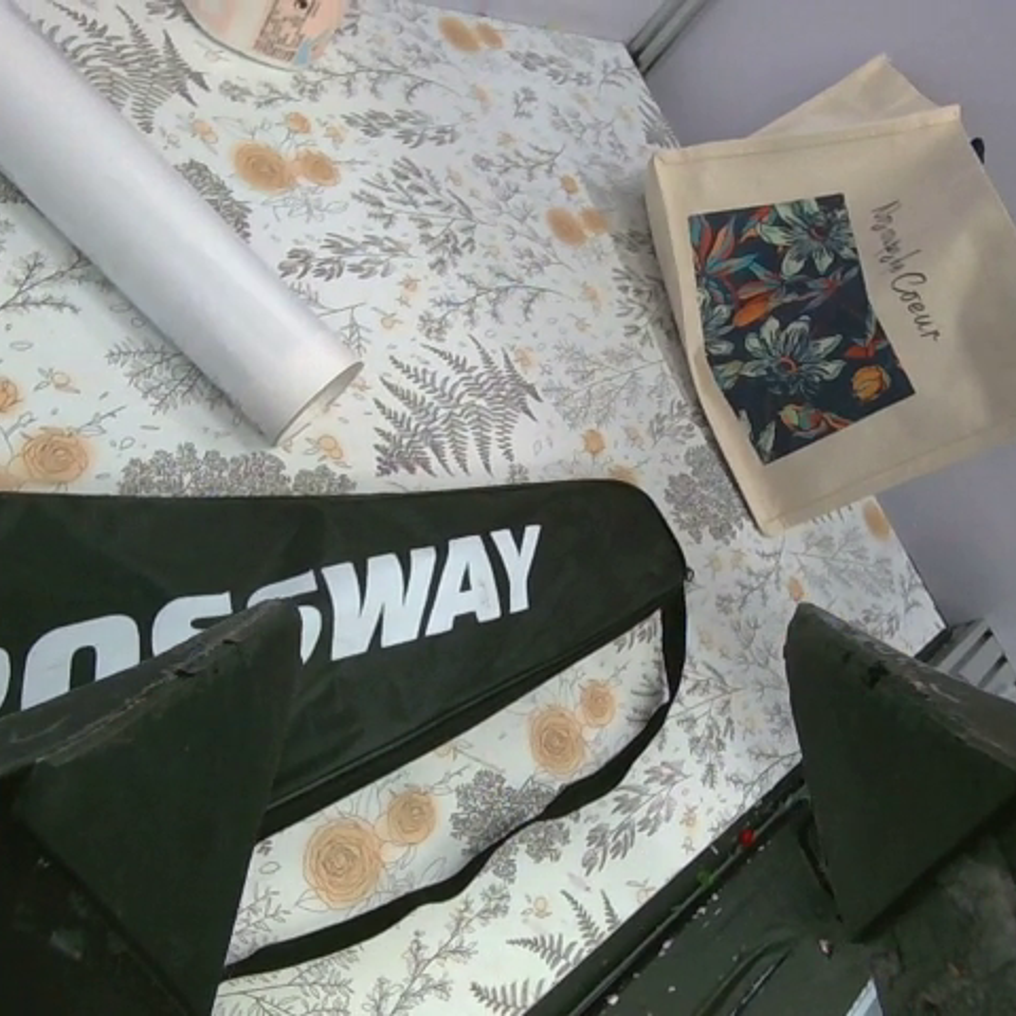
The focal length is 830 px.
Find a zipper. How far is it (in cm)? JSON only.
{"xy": [297, 805], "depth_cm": 37.2}
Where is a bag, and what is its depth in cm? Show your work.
Pixel: (851, 280)
Endpoints: (687, 355), (1013, 225)
Apparent size = sqrt((1013 - 687)^2 + (355 - 225)^2) = 351 px
True size: about 25.3 cm
Depth = focal length * true size / apparent size = 830 * 25.3 / 351 = 59.8 cm
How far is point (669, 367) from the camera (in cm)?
71.2
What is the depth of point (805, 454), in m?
0.665
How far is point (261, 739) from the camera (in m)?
0.131
